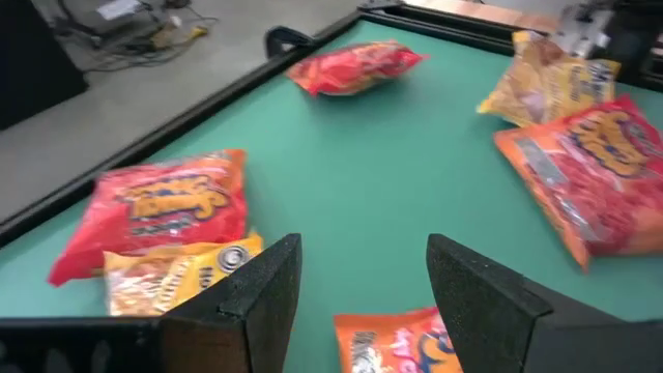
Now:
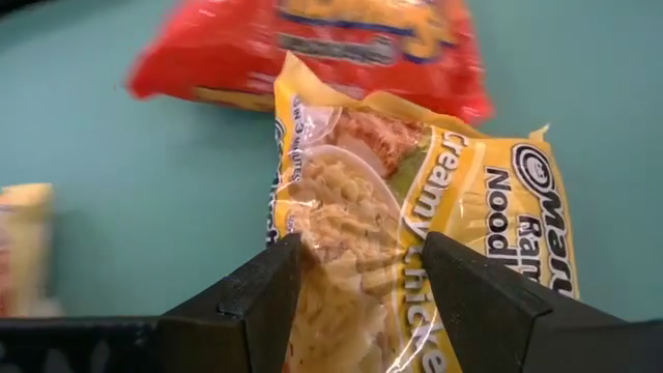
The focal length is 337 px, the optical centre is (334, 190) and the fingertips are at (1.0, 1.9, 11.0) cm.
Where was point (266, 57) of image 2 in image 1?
[126, 242]
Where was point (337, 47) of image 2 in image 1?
[163, 226]
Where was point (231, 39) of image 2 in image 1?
[104, 240]
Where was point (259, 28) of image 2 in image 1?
[120, 229]
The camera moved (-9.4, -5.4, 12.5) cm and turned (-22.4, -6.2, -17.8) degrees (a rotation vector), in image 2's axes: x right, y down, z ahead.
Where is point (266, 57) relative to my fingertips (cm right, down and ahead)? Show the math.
Match in image 1: (126, 242)
Lens distortion: small
Without the rotation = (126, 242) rotated by (22.4, 6.2, 17.8) degrees = (179, 50)
Disparity in x = 179 - 266 = -87 px
Pixels from centre = 179 - 334 = -155 px
Depth = (focal length * move right - pixels from centre * move ahead) / disparity = (337 * (-9.4) - (-155) * 12.5) / (-87) = (-3167.8 - (-1937.5)) / (-87) = -1230.3 / (-87) = 14.1 cm
Right of the camera = (x - centre x) * depth / focal length = (266 - 334) * 14.1 / 337 = -2.8 cm
Down from the camera = (y - centre y) * depth / focal length = (57 - 190) * 14.1 / 337 = -5.6 cm
Offset = (right, down, depth) - fingertips = (-2.8, -5.6, 14.1) - (1.0, 1.9, 11.0) = (-3.8, -7.5, 3.1) cm
Would the fingertips close on that exact spot? no
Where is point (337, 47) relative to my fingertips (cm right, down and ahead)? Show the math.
Match in image 1: (163, 226)
Lens distortion: small
Without the rotation = (163, 226) rotated by (22.4, 6.2, 17.8) degrees = (215, 44)
Disparity in x = 215 - 337 = -122 px
Pixels from centre = 215 - 334 = -119 px
Depth = (focal length * move right - pixels from centre * move ahead) / disparity = (337 * (-9.4) - (-119) * 12.5) / (-122) = (-3167.8 - (-1487.5)) / (-122) = -1680.3 / (-122) = 13.8 cm
Right of the camera = (x - centre x) * depth / focal length = (337 - 334) * 13.8 / 337 = 0.1 cm
Down from the camera = (y - centre y) * depth / focal length = (47 - 190) * 13.8 / 337 = -5.9 cm
Offset = (right, down, depth) - fingertips = (0.1, -5.9, 13.8) - (1.0, 1.9, 11.0) = (-0.9, -7.8, 2.8) cm
Would the fingertips close on that exact spot? no
